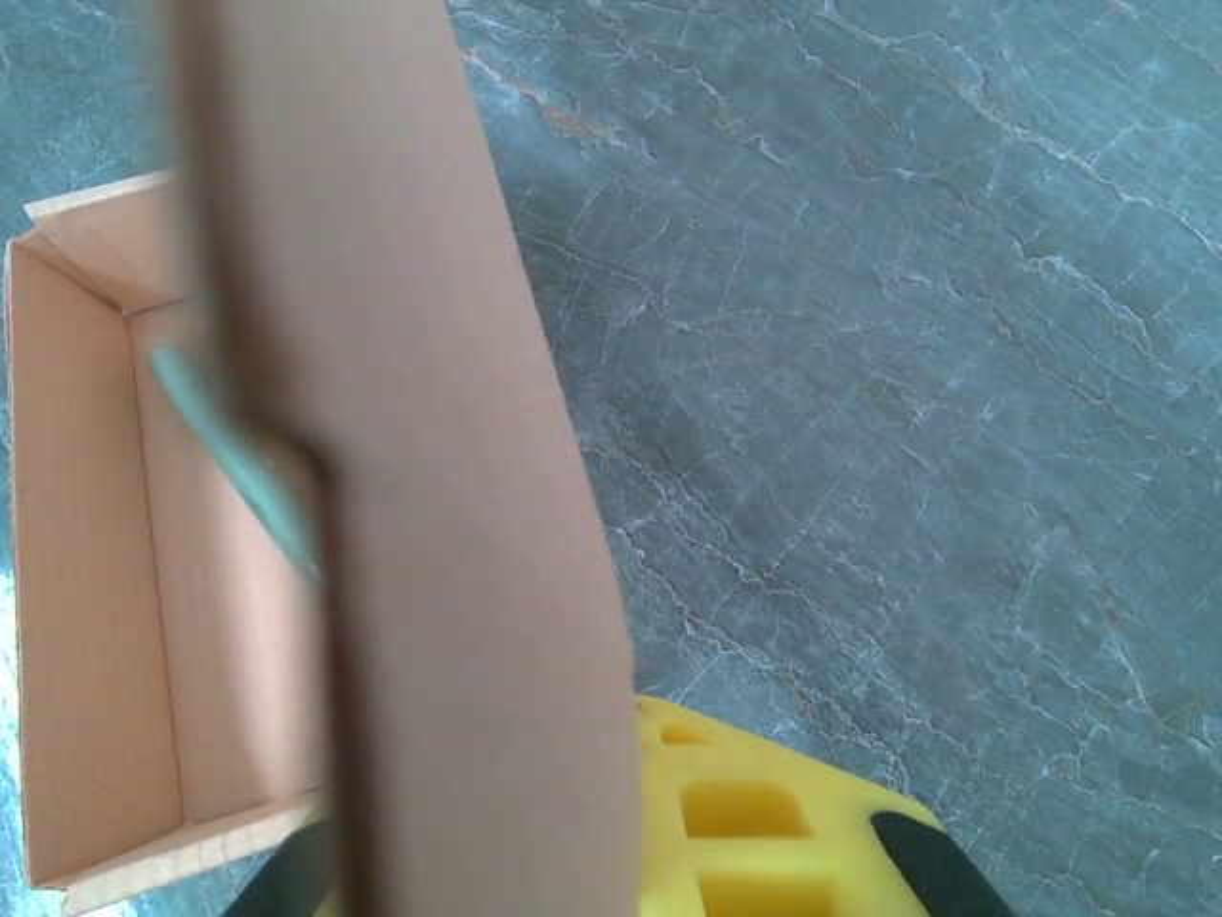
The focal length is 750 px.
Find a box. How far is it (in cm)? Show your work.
Location: (167, 640)
Edge pixels: (148, 179), (177, 877)
Apparent span = √((177 − 148)² + (877 − 179)²) = 699 px
Real span ≈ 15.3 cm
Depth = focal length × real span ÷ apparent span = 750 × 15.3 ÷ 699 = 16.4 cm
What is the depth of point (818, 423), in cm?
20.5
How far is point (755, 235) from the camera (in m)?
0.226
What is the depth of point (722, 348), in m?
0.213
